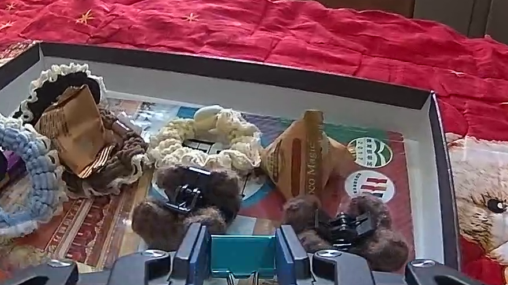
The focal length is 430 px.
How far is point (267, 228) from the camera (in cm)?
21.7
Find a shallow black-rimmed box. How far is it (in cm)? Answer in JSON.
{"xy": [268, 91], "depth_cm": 30.1}
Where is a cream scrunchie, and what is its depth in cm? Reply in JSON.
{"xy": [221, 122], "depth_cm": 26.0}
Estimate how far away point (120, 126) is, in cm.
26.6
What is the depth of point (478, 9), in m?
1.123
